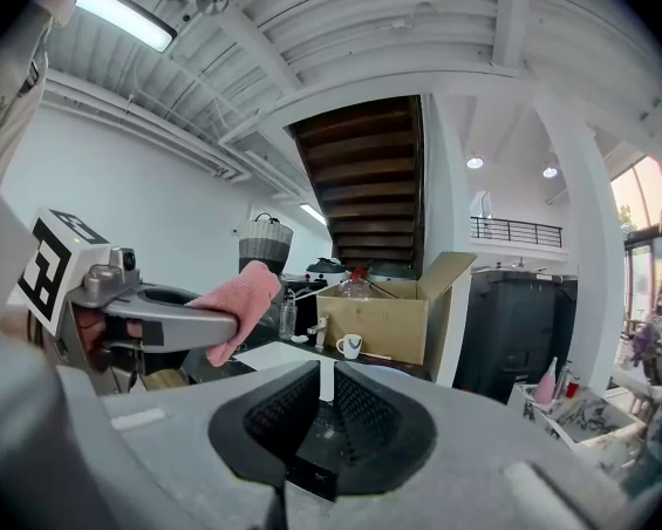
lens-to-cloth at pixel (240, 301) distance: 0.14 meters
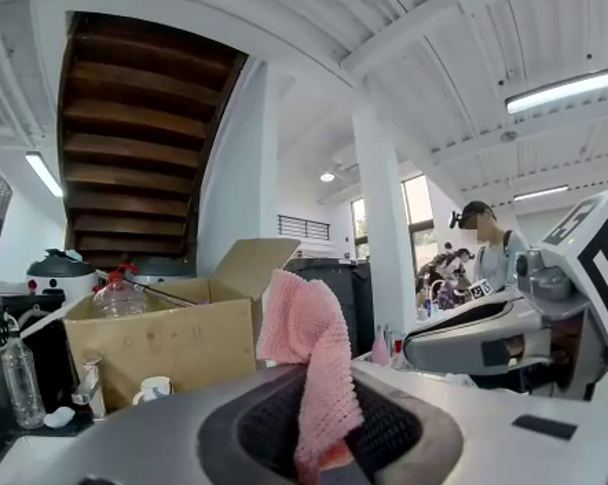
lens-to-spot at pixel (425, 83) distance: 1.51 meters
